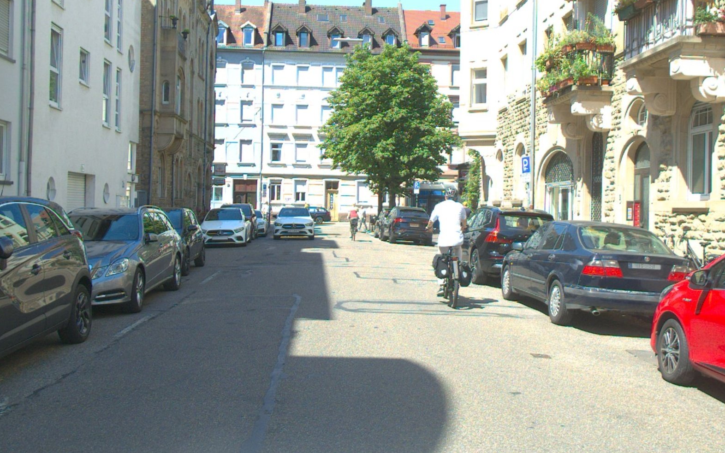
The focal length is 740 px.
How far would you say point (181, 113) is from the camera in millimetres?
36630

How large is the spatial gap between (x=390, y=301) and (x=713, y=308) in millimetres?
6138

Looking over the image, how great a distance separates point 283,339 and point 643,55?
10.5 metres

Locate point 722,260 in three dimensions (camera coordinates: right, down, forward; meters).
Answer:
(3.21, 0.29, 6.68)

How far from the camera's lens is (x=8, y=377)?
6757 mm

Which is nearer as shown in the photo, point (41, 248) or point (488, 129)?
point (41, 248)

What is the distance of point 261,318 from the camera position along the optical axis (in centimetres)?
1011

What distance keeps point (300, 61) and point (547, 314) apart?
62.5 metres

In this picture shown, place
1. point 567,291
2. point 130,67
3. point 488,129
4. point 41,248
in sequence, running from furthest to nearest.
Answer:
1. point 488,129
2. point 130,67
3. point 567,291
4. point 41,248

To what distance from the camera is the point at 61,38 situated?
69.6 ft

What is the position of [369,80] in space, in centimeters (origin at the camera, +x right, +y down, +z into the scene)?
(37, -798, 4239)

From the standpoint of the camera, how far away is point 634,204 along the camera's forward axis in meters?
18.5

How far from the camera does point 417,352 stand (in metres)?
7.83

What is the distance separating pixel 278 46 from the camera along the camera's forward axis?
77.1 m

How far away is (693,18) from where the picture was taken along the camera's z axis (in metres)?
13.7

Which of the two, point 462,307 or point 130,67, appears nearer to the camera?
point 462,307

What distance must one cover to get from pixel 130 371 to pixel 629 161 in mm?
14864

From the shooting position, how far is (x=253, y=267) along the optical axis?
1841 cm

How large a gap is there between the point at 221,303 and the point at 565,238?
17.5ft

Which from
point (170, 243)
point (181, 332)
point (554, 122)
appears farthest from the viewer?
point (554, 122)

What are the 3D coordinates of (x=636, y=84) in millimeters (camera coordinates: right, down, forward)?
(5839, -2883, 15806)

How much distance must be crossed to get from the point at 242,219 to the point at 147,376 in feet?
72.9

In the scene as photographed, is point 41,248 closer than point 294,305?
Yes
